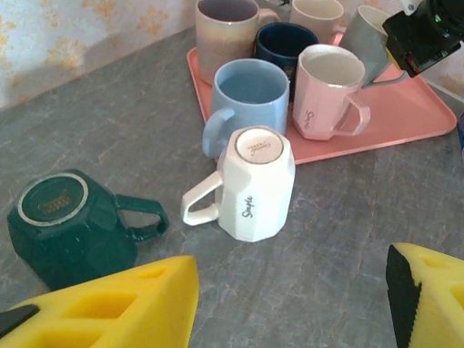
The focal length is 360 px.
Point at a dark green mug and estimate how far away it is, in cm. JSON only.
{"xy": [69, 231], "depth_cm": 26.0}
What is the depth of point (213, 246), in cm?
37.7
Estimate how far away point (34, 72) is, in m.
0.481
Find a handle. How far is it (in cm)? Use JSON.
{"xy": [206, 215], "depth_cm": 38.2}
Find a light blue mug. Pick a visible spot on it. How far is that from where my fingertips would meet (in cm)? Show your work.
Where the fingertips would meet: at (291, 262), depth ≈ 9.4 cm
Light blue mug: at (249, 87), depth ≈ 47.6 cm
Forward = object depth - fingertip depth = 47.6 - 9.4 = 38.2 cm
Right of the fingertips ≈ -5.0 cm
Down from the fingertips ≈ -9.1 cm
Distance = √(forward² + right² + down²) = √(38.2² + (-5.0)² + (-9.1)²) = 39.6 cm
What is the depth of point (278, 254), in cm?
38.1
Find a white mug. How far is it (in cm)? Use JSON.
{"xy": [253, 179], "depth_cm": 32.0}
